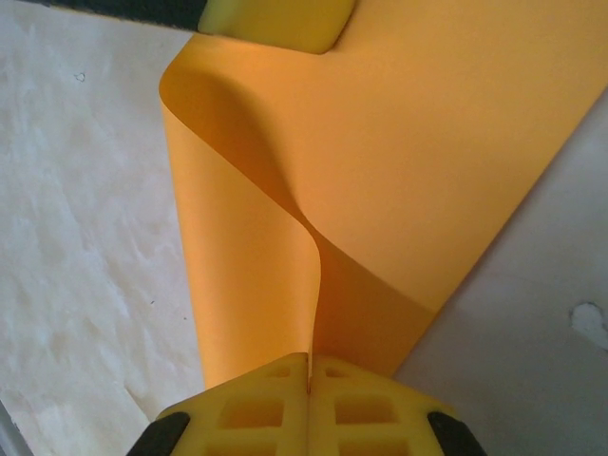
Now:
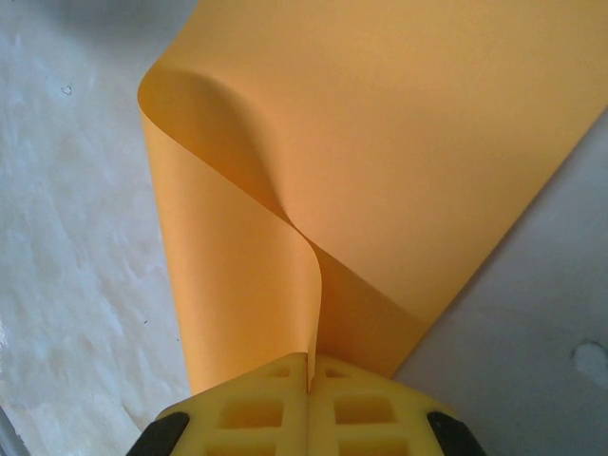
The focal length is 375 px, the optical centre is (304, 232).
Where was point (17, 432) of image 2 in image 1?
[13, 421]
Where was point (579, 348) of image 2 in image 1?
[576, 308]
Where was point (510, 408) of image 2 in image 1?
[512, 369]
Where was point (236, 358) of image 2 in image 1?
[244, 332]
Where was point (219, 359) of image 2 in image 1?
[228, 334]
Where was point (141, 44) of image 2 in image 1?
[157, 31]
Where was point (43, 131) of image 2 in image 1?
[54, 117]
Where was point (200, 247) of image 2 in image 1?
[212, 223]
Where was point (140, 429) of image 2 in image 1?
[143, 411]
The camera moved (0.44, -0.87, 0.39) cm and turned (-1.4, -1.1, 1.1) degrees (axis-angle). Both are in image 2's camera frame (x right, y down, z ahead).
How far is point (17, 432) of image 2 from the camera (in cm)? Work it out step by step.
Match in image 1: (13, 421)
Lens distortion: small
Corrected for the turn = (13, 421) rotated by (1.4, 1.1, -1.1) degrees = (31, 412)
Disparity in y = 412 - 432 = -20 px
Pixels from centre = 412 - 232 = 180 px
Depth = (focal length * move down - pixels from centre * move ahead) / disparity = (375 * (-0.87) - 180 * 0.39) / (-20) = (-326.25 - 70.2) / (-20) = -396.45 / (-20) = 19.8 cm
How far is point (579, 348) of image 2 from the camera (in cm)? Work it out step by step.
Match in image 1: (576, 308)
Lens distortion: small
Corrected for the turn = (576, 308) rotated by (1.4, 1.1, -1.1) degrees = (587, 294)
Disparity in y = 294 - 348 = -54 px
Pixels from centre = 294 - 232 = 62 px
Depth = (focal length * move down - pixels from centre * move ahead) / disparity = (375 * (-0.87) - 62 * 0.39) / (-54) = (-326.25 - 24.18) / (-54) = -350.43 / (-54) = 6.5 cm
